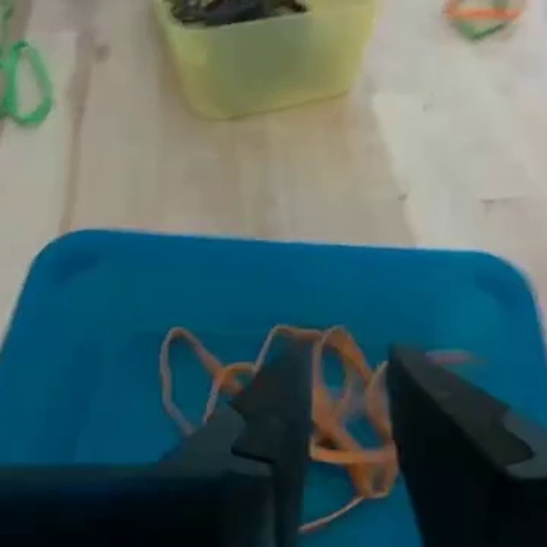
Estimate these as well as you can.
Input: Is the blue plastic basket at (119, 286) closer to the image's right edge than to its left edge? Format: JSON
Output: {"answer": "no"}
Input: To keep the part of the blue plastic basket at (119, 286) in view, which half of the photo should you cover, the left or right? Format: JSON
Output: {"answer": "right"}
